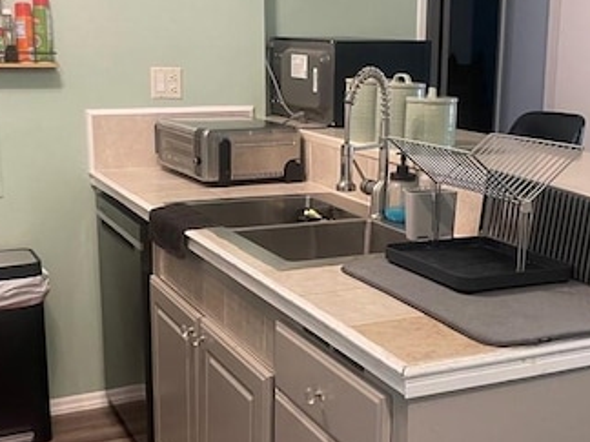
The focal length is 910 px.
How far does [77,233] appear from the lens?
326 cm

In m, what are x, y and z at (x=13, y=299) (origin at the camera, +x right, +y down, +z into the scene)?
(-0.89, 0.25, 2.90)

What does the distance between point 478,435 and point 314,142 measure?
165 centimetres

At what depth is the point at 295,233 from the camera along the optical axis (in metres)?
2.37

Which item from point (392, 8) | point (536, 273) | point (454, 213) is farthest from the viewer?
point (392, 8)

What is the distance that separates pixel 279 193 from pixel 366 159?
0.36m

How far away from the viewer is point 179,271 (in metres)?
2.42

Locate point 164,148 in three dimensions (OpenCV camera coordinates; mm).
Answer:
(-448, -250, 3155)

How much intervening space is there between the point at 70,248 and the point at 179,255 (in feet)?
3.55

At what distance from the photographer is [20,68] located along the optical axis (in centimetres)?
303

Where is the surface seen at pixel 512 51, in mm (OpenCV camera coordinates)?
(1125, -874, 4685)

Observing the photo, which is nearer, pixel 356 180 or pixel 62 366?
pixel 356 180

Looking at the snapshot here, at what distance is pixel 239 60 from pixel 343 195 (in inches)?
36.8

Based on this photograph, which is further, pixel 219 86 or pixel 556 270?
pixel 219 86

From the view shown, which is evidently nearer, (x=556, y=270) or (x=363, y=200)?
(x=556, y=270)

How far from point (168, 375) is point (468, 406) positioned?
1299 millimetres

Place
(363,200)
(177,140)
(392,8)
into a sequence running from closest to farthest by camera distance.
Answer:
(363,200) → (177,140) → (392,8)

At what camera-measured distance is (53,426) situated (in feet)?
10.6

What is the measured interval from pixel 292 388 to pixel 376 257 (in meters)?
0.36

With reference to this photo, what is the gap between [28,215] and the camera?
3174 millimetres

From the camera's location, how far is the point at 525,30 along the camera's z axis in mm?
4570

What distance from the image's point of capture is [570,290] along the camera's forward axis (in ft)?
5.49

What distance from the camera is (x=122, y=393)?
3.13 meters
